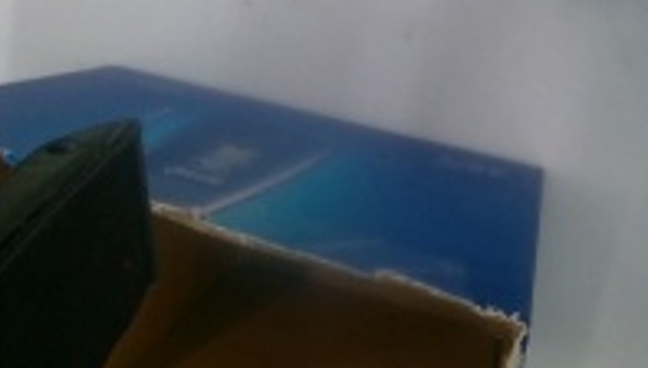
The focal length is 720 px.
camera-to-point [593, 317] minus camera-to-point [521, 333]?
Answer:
Subtracting the depth of point [521, 333] from that of point [593, 317] gives 6.9 inches.
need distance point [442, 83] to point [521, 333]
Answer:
Taking depth into account, point [442, 83] and point [521, 333] are 7.4 inches apart.
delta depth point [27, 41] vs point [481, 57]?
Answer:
Taking point [481, 57] as the reference, point [27, 41] is farther away by 2.5 inches.
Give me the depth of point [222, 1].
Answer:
Point [222, 1] has a depth from the camera of 15.2 inches.
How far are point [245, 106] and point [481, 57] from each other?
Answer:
The segment joining point [245, 106] and point [481, 57] has a length of 4.9 inches.
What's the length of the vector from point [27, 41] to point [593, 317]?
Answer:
A straight line from point [27, 41] to point [593, 317] would be 13.9 inches long.
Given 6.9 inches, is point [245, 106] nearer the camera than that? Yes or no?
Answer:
no
